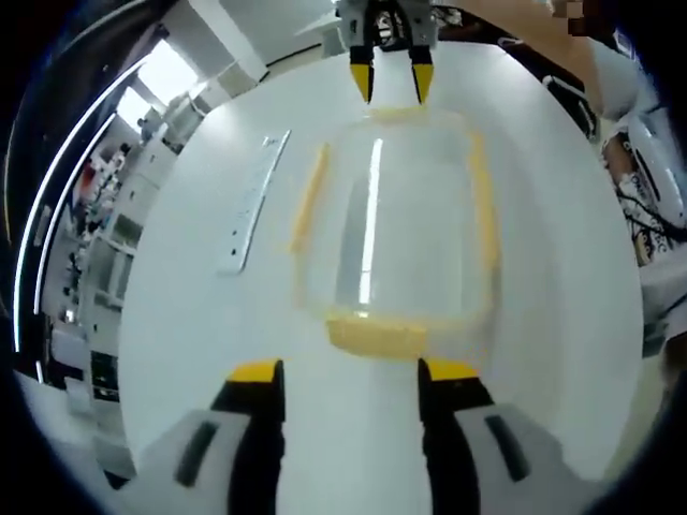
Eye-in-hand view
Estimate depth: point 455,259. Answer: 20.3 centimeters
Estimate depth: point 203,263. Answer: 32.8 centimeters
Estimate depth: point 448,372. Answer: 8.3 centimeters
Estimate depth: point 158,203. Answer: 55.6 centimeters
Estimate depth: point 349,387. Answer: 19.1 centimeters
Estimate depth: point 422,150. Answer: 26.3 centimeters
